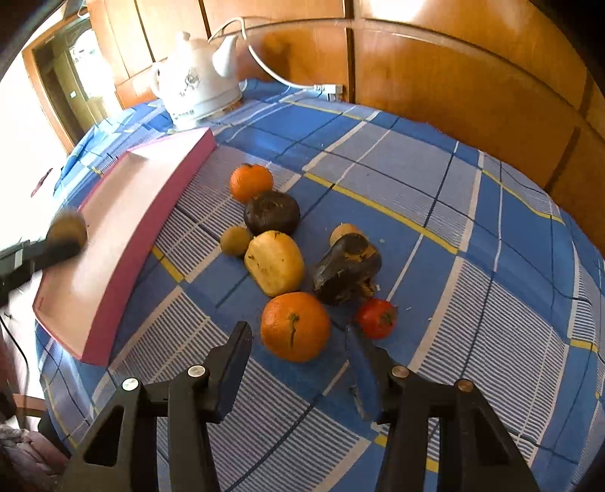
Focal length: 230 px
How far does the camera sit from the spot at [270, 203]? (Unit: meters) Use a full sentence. The spot at [270, 203] sits 0.181 m from the camera.
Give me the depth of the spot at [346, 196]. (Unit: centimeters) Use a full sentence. The spot at [346, 196] has a depth from the camera of 20.8 cm.
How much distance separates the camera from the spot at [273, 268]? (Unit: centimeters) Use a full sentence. The camera is separated from the spot at [273, 268] by 15.2 cm.
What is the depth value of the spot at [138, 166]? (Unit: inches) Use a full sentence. The camera sees the spot at [138, 166] at a depth of 11.6 in.
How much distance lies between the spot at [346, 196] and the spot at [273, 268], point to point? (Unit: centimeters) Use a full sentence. The real-world distance between the spot at [346, 196] and the spot at [273, 268] is approximately 10.6 cm.
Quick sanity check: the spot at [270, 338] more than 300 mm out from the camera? no
